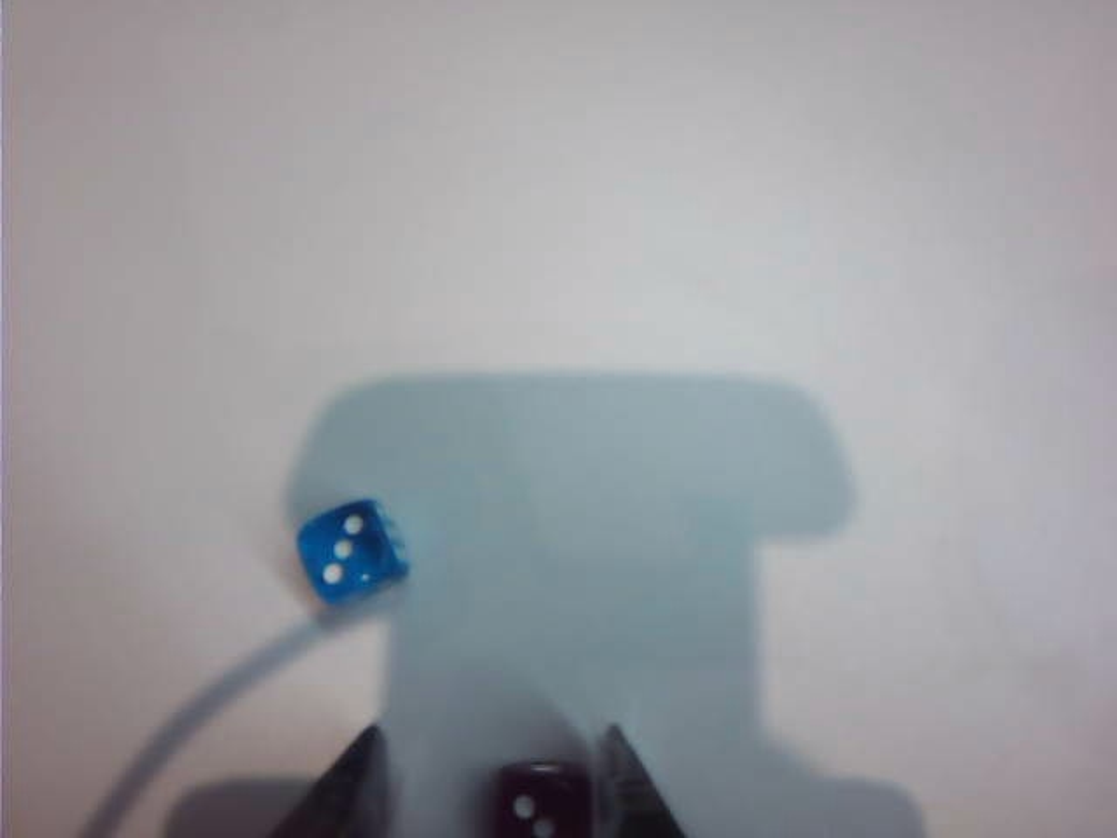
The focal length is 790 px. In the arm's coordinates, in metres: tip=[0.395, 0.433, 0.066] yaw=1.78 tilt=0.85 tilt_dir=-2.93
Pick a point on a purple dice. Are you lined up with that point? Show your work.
Purple dice: at (536, 798)
Where the gripper would land if lowered vertically: (506, 715)
Offset right in the picture ~ 0.005 m
Offset up in the picture ~ -0.009 m
Picture right, in the arm's axes = (cos(yaw), sin(yaw)) = (cos(1.78), sin(1.78)) = (-0.208, 0.978)
Picture up, in the arm's axes = (-sin(yaw), cos(yaw)) = (-0.978, -0.208)
Move = offset right * picture right + offset up * picture up = 0.005 * (-0.208, 0.978) + (-0.009) * (-0.978, -0.208) = (0.008, 0.007) m
Target = tip + move = (0.395, 0.433) + (0.008, 0.007) = (0.403, 0.440) m
Distance to move = sqrt(0.008**2 + 0.007**2) = 0.011 m
Lined up (within 0.02 m)? 0.011 < 0.02, so yes
